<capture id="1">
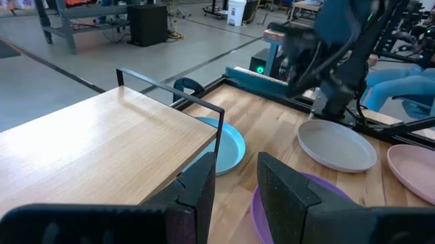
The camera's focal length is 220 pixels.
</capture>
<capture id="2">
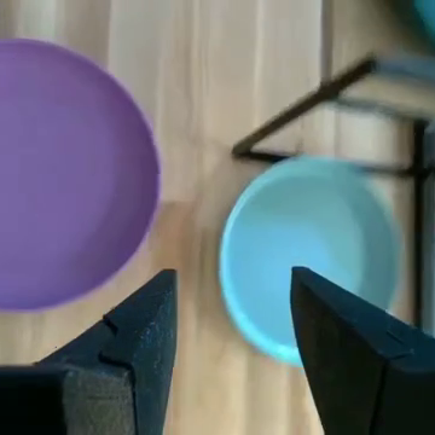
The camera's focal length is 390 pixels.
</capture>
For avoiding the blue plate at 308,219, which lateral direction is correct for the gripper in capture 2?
Left.
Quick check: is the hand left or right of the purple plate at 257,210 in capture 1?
Left.
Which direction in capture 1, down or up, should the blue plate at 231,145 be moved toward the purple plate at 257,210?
Down.
